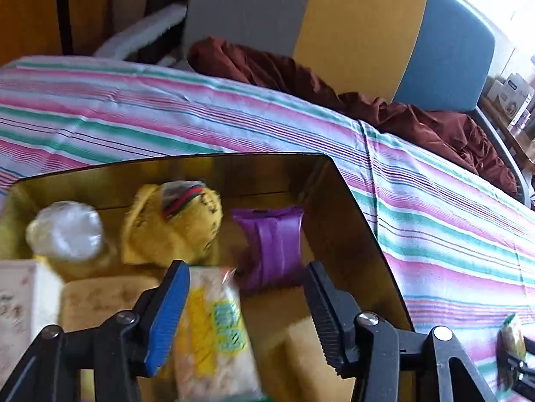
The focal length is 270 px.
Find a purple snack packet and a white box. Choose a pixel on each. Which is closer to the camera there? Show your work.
Purple snack packet: at (272, 232), depth ≈ 18.5 cm
White box: at (29, 298), depth ≈ 11.1 cm
Compare the depths: 11.1 < 18.5
Closer to the camera: white box
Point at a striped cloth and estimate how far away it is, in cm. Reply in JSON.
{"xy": [84, 107], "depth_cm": 29.9}
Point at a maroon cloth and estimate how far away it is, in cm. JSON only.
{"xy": [452, 136], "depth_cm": 46.4}
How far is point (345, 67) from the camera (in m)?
0.757
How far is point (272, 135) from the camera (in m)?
0.307
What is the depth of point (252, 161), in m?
0.211
